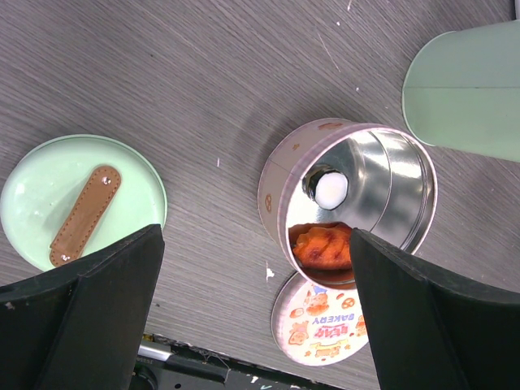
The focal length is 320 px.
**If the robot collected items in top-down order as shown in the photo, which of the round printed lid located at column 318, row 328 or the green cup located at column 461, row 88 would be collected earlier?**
The green cup.

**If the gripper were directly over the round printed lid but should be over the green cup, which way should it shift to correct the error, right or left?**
Right.

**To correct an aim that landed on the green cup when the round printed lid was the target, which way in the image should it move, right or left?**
Left.

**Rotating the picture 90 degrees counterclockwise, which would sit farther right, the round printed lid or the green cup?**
The round printed lid.

